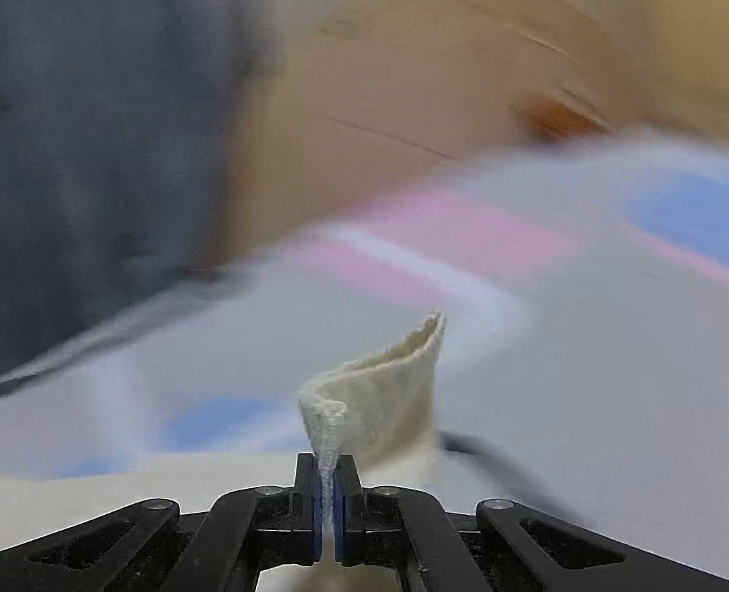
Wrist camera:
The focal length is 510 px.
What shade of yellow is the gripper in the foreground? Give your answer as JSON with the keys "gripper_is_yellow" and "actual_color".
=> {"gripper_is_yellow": false, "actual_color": "black"}
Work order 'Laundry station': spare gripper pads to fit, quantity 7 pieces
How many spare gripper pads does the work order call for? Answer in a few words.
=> 7 pieces
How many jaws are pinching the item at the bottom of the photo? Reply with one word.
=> Two
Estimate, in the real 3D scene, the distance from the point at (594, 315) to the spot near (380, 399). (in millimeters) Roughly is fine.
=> 142
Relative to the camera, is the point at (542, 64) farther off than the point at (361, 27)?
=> Yes.
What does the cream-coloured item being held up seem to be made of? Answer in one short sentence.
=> It seems to be made of woven fabric.
